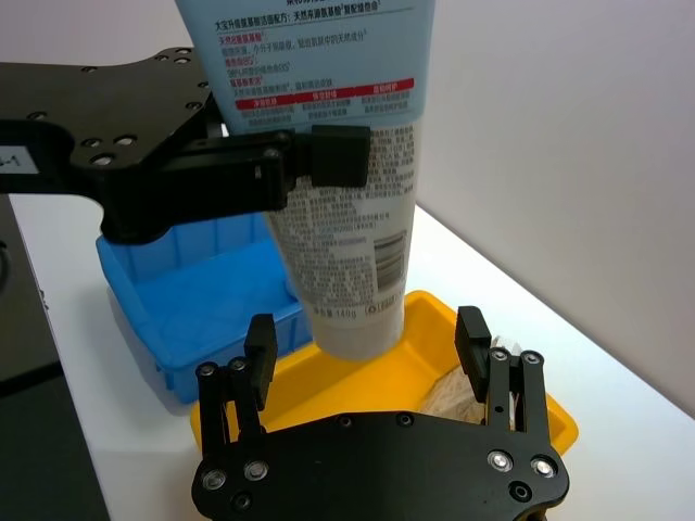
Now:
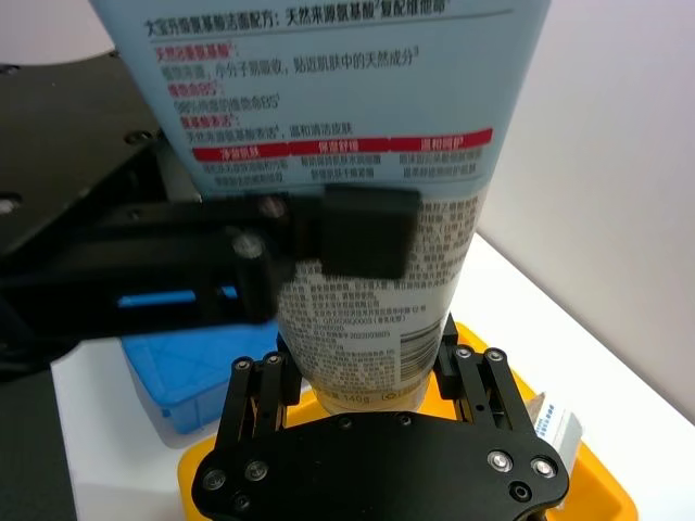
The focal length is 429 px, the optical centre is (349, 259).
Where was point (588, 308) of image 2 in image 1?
[540, 280]
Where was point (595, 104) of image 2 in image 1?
[532, 100]
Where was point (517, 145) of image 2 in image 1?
[470, 139]
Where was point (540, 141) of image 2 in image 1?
[489, 134]
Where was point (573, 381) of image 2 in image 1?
[529, 341]
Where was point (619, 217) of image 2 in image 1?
[559, 196]
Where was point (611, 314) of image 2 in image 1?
[560, 283]
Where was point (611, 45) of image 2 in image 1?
[540, 49]
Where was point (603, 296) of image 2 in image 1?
[551, 268]
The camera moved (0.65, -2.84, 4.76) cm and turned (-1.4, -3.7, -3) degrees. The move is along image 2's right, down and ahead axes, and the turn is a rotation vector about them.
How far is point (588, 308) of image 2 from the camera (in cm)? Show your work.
Same point in image 1: (540, 280)
Lens distortion: small
Corrected for the turn = (540, 280) rotated by (1.4, 3.7, 3) degrees = (573, 281)
Disparity in y = 281 - 308 = -27 px
Pixels from centre = 281 - 259 = 22 px
Depth = (focal length · move down - pixels from centre · move ahead) / disparity = (429 · (-2.84) - 22 · 4.76) / (-27) = (-1218.36 - 104.72) / (-27) = -1323.08 / (-27) = 49.0 cm
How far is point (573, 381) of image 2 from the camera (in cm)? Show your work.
Same point in image 1: (529, 341)
Lens distortion: small
Corrected for the turn = (529, 341) rotated by (1.4, 3.7, 3) degrees = (557, 343)
Disparity in y = 343 - 381 = -38 px
Pixels from centre = 343 - 259 = 84 px
Depth = (focal length · move down - pixels from centre · move ahead) / disparity = (429 · (-2.84) - 84 · 4.76) / (-38) = (-1218.36 - 399.84) / (-38) = -1618.2 / (-38) = 42.6 cm
